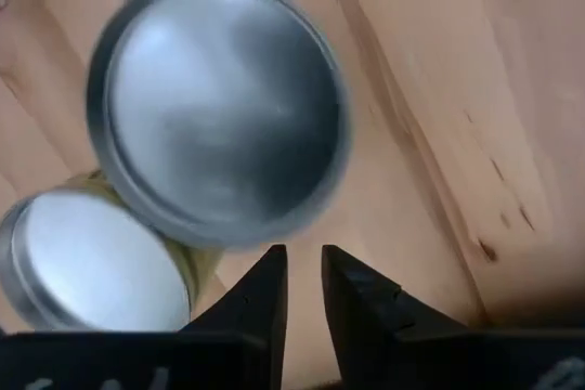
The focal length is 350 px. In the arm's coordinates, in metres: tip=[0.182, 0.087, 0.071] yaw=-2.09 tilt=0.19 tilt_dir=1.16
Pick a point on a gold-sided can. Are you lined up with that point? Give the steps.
Gold-sided can: at (93, 265)
Spot straight below the gripper: (324, 175)
Offset right in the picture ≈ -0.069 m
Offset up in the picture ≈ -0.006 m
Picture right, in the arm's axes = (cos(yaw), sin(yaw)) = (cos(-2.09), sin(-2.09)) = (-0.496, -0.868)
Picture up, in the arm's axes = (-sin(yaw), cos(yaw)) = (0.868, -0.496)
Move = offset right × picture right + offset up × picture up = -0.069 × (-0.496, -0.868) + (-0.006) × (0.868, -0.496) = (0.029, 0.063) m
Target = tip + move = (0.182, 0.087) + (0.029, 0.063) = (0.211, 0.150) m
Length of the move = √(0.029² + 0.063²) = 0.069 m
Lined up (within 0.02 m)? 0.069 ≥ 0.02, so no
